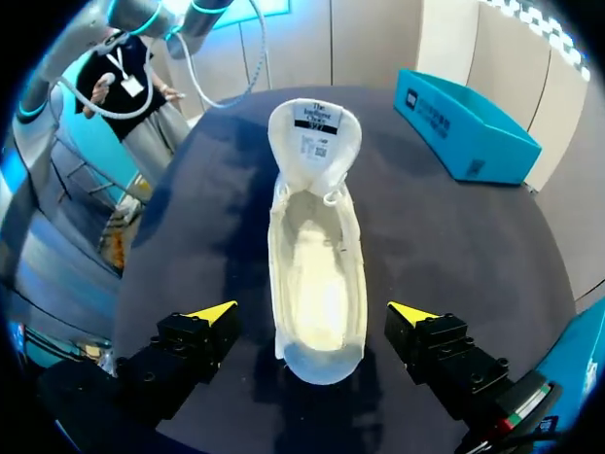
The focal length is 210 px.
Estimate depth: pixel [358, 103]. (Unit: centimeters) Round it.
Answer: I'd estimate 54 centimeters.
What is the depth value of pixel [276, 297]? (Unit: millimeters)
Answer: I'd estimate 146 millimeters.
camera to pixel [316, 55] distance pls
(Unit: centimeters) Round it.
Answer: It's 126 centimeters away.
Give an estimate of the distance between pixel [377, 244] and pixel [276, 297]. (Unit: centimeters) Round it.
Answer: That's roughly 17 centimeters.
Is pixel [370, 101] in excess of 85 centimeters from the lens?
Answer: no
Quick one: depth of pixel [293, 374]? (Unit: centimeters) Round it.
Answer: Its depth is about 18 centimeters.
